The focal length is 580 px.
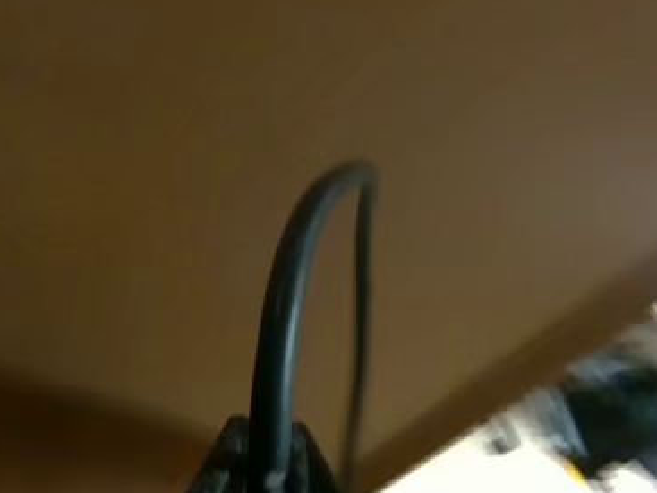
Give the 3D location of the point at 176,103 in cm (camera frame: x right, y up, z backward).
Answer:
(-8.1, 7.6, -30.0)

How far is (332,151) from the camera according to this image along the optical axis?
33.2 centimetres

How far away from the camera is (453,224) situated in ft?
1.24

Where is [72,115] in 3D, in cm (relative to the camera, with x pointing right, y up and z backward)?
(-13.6, 6.9, -29.6)

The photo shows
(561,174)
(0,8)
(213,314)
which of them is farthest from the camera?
(213,314)

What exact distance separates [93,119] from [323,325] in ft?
0.67

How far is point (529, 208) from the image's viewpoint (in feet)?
1.24

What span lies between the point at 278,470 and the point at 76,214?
299mm

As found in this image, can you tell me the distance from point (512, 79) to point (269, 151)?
137 mm

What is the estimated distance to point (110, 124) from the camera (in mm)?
302

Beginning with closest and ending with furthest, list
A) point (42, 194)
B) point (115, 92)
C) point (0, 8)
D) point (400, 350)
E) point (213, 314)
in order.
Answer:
point (0, 8) < point (115, 92) < point (42, 194) < point (213, 314) < point (400, 350)

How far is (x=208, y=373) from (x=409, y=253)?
0.17 m

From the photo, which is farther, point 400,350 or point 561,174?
point 400,350

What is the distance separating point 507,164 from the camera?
1.163 feet

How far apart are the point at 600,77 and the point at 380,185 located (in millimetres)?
131

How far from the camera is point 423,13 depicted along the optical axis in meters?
0.29

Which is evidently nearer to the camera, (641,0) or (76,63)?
(76,63)

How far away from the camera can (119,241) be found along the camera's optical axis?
0.35 m

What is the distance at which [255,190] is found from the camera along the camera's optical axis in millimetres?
340

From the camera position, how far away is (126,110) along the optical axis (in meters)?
0.30

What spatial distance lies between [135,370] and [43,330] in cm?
7.1

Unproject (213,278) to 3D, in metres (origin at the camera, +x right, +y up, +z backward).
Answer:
(-0.076, -0.021, -0.376)

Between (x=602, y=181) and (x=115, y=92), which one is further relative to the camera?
(x=602, y=181)
